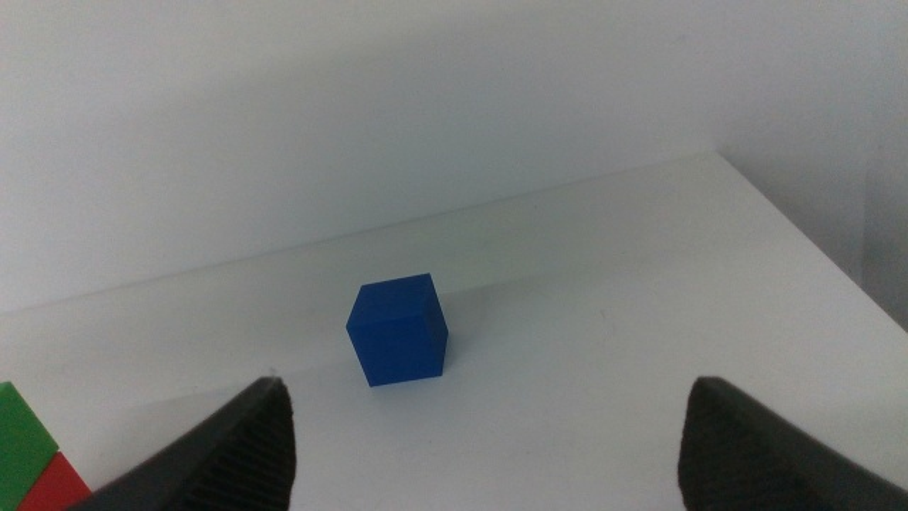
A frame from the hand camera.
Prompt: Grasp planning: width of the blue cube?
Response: 0.067 m

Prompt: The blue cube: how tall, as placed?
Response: 0.055 m

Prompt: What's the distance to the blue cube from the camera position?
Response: 0.399 m

